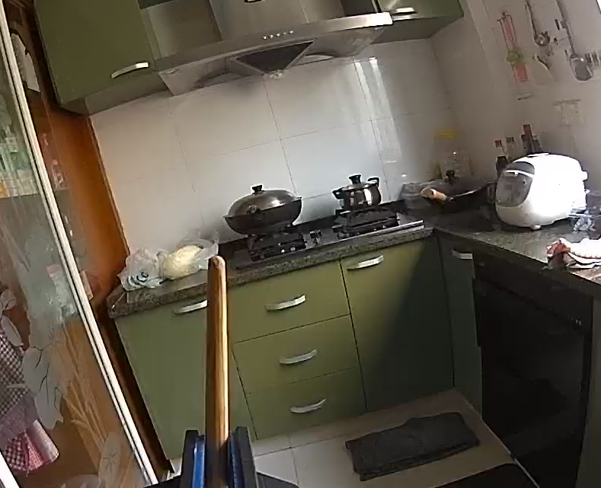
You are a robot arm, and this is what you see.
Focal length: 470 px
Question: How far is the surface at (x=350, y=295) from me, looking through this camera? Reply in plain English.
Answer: From the viewpoint of this photo, the surface at (x=350, y=295) is 1.744 m away.

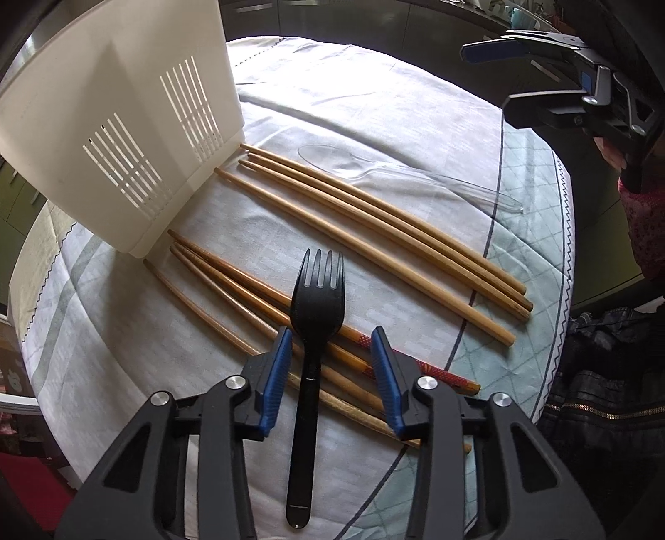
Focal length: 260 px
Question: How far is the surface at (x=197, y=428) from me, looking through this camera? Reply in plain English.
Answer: From the viewpoint of this photo, the surface at (x=197, y=428) is 0.062 m away.

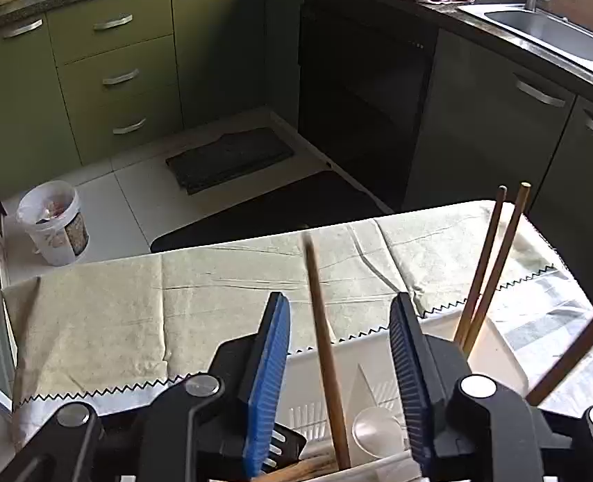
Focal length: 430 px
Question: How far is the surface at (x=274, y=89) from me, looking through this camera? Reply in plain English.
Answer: From the viewpoint of this photo, the surface at (x=274, y=89) is 1.769 m away.

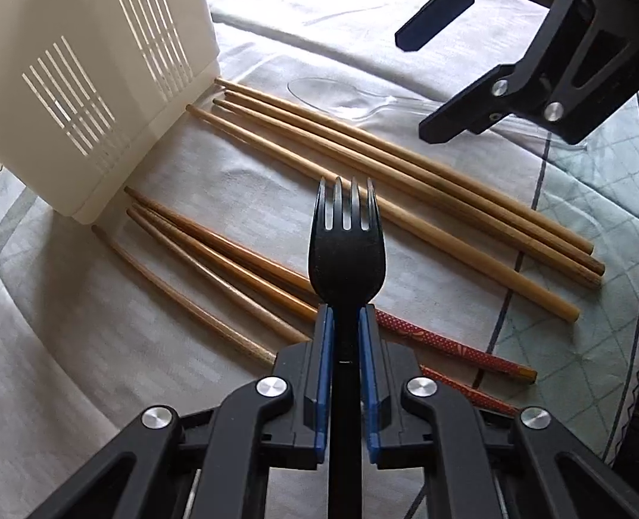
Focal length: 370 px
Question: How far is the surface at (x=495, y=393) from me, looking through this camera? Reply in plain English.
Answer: From the viewpoint of this photo, the surface at (x=495, y=393) is 0.138 m away.

